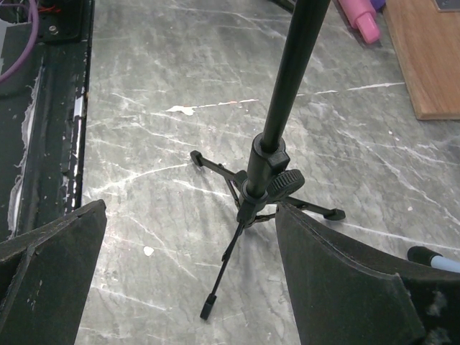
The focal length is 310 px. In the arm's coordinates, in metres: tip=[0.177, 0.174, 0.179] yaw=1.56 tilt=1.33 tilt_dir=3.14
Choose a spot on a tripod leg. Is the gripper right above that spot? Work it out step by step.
Tripod leg: at (208, 305)
Where the gripper would land: (203, 269)
Gap right in the picture ≈ 0.004 m
Gap up in the picture ≈ -0.034 m
Picture right, in the arm's axes = (cos(yaw), sin(yaw)) = (cos(1.56), sin(1.56)) = (0.011, 1.000)
Picture up, in the arm's axes = (-sin(yaw), cos(yaw)) = (-1.000, 0.011)
Move = gap right × picture right + gap up × picture up = 0.004 × (0.011, 1.000) + (-0.034) × (-1.000, 0.011) = (0.034, 0.004) m
Target = tip + move = (0.177, 0.174) + (0.034, 0.004) = (0.211, 0.178) m
Length of the move = √(0.034² + 0.004²) = 0.034 m
Lined up (within 0.02 m)? 0.034 ≥ 0.02, so no
